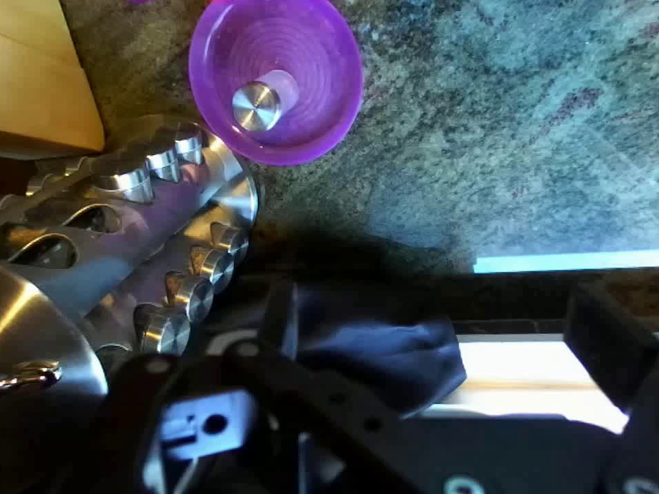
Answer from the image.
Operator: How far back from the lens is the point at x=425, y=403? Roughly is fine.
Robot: 22 in.
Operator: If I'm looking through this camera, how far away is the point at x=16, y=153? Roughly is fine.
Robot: 22 in.
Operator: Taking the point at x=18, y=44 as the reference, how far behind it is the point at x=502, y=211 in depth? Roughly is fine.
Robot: 4 in.
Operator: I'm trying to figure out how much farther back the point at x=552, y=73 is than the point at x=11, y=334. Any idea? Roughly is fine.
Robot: 8 in.
